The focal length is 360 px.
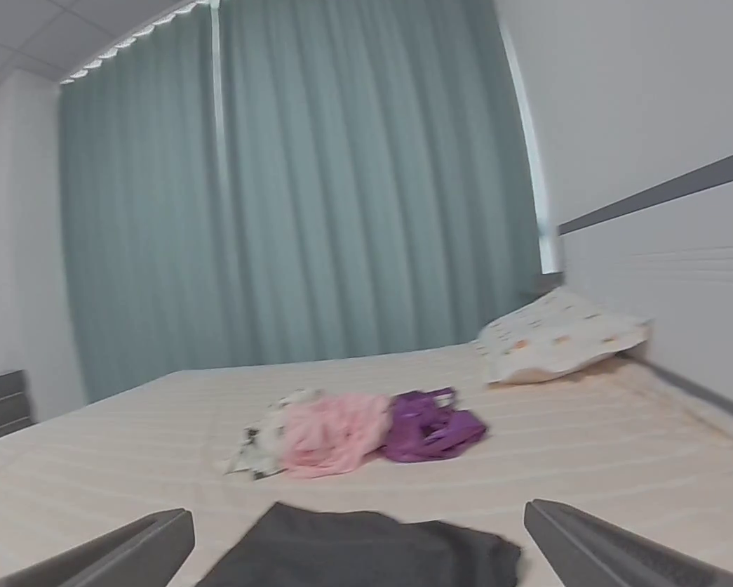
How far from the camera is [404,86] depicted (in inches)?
73.16

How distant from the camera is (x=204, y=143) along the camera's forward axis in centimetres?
208.9

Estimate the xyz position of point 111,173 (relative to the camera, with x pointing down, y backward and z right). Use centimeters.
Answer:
(-90.6, -223.9, -182.0)

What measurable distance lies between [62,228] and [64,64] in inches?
54.70

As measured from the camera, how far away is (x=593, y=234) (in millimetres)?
1110

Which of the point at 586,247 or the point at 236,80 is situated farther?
the point at 236,80

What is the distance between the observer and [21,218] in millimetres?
2021

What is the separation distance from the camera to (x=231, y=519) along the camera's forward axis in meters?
0.461

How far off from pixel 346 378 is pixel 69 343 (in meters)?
2.504

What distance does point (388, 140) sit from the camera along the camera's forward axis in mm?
1893

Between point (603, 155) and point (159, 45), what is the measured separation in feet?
9.282

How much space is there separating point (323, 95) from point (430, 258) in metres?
1.096

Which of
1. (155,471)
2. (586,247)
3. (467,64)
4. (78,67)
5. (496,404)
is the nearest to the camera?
(155,471)

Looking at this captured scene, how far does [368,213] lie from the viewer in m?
1.933

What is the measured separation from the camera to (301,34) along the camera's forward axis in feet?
6.386

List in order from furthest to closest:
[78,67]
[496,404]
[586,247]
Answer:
[78,67]
[586,247]
[496,404]

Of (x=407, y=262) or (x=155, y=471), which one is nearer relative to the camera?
(x=155, y=471)

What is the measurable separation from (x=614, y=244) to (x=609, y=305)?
18.9cm

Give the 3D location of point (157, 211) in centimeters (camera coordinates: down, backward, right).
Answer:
(-56.2, -217.0, -136.4)

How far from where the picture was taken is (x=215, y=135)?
207.2 centimetres

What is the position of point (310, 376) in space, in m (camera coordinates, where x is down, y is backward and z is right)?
(0.313, -1.341, -0.212)

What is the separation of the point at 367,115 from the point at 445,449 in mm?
1810

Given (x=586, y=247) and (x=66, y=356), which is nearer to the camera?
(x=586, y=247)
